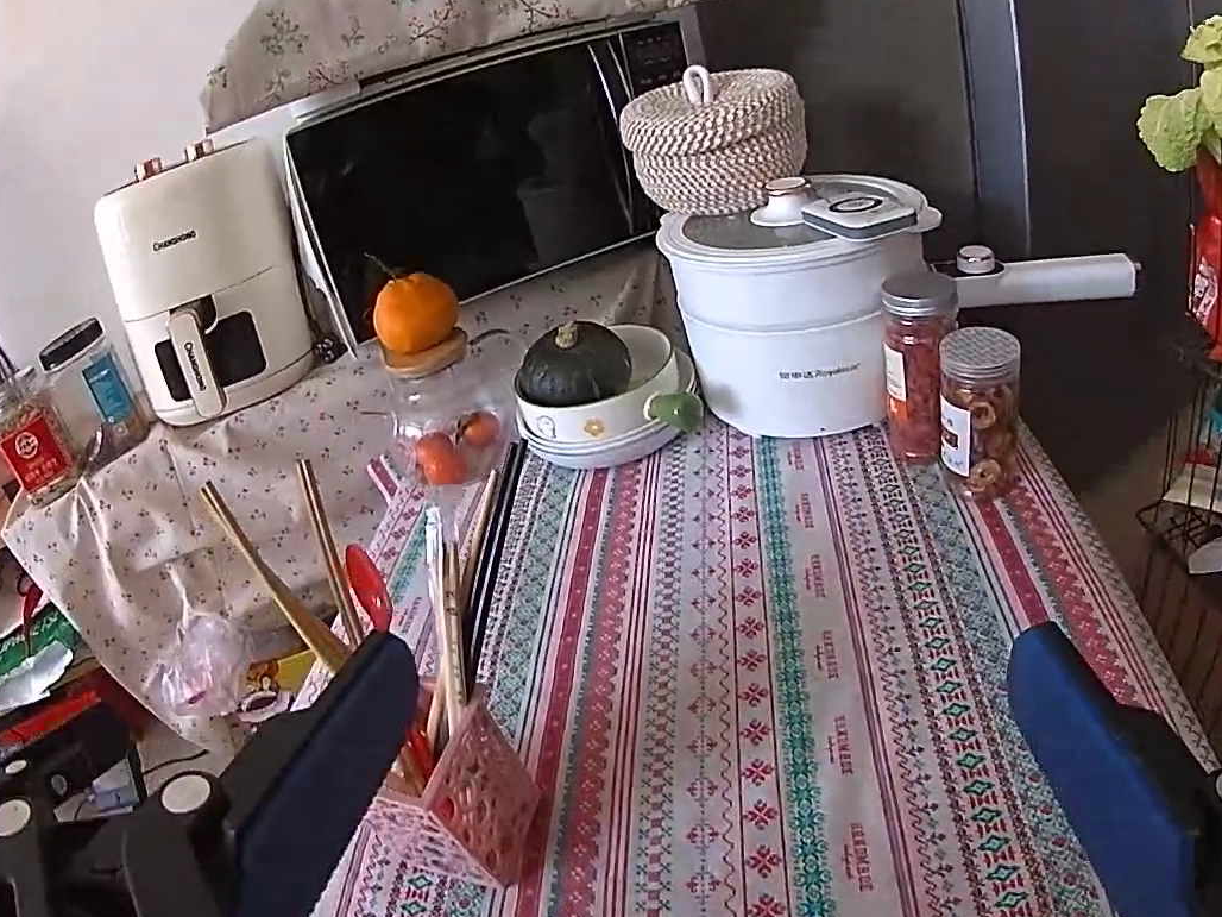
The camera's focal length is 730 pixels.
The dark squash at pixel x=580, y=362 is roughly 9.7 centimetres across.
The camera's distance to the dark squash at pixel x=580, y=362 comes out to 61.8 centimetres.
